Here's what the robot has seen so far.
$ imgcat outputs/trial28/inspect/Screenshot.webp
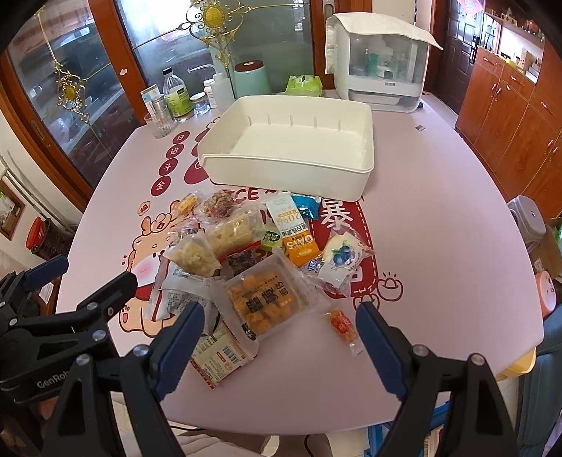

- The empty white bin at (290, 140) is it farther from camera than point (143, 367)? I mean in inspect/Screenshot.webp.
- yes
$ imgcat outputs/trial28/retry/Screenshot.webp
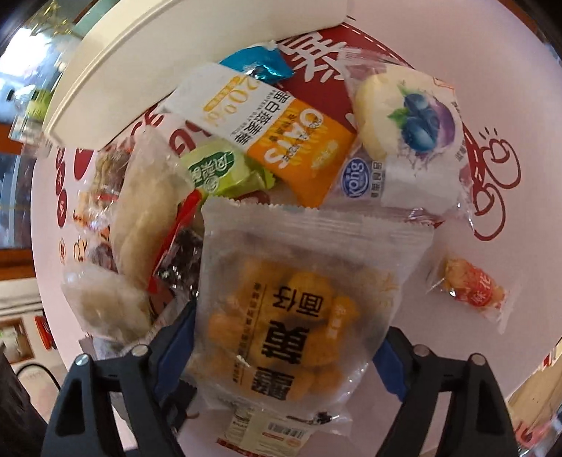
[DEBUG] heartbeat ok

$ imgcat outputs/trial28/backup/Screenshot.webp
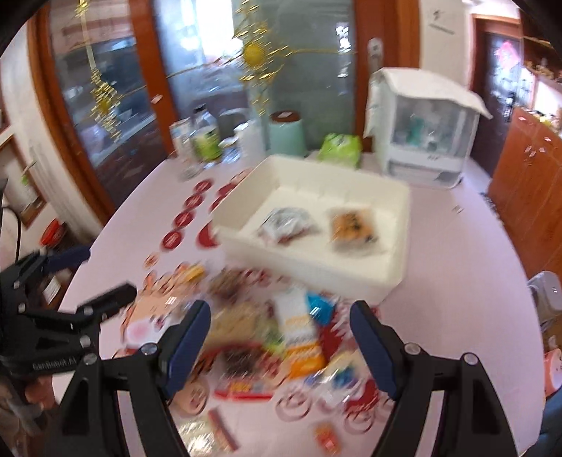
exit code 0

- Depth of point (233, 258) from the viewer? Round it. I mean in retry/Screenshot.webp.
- 3 inches
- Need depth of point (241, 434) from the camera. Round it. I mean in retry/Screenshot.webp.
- 5 inches
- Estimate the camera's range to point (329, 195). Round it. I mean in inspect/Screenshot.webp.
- 15 inches
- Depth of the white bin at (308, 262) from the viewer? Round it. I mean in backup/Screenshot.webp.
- 12 inches
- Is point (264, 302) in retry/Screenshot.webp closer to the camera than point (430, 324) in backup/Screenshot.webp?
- yes
